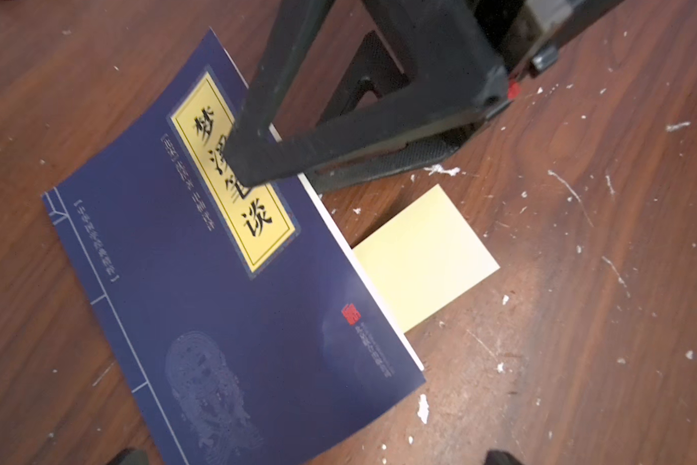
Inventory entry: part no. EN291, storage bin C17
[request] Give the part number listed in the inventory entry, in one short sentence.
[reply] The part number is EN291.
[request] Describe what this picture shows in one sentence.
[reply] A dark blue book with Chinese characters on its cover lies on a brown wooden surface with a pale yellow piece of paper sticking out from under its edge, and a black gripper part reaches over it.
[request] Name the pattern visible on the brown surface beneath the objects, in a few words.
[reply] Wood grain
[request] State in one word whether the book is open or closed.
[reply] Closed
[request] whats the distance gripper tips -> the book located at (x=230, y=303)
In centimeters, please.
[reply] 8.2 cm
